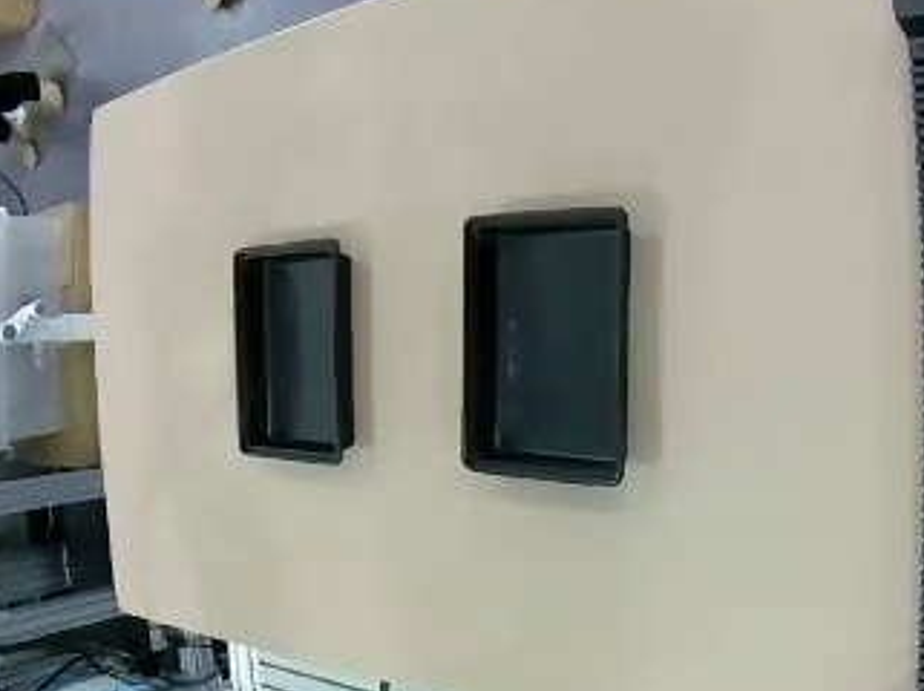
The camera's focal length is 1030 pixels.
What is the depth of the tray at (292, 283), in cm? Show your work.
True size ≈ 19.0 cm
Edges: (291, 246), (297, 459)
Size in pixels = √((297 − 291)² + (459 − 246)²) = 213 px
Depth = focal length × true size ÷ size in pixels = 1030 × 19.0 ÷ 213 = 91.9 cm
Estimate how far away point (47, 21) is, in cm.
267.5
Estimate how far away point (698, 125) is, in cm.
65.4
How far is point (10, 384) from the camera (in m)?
2.007
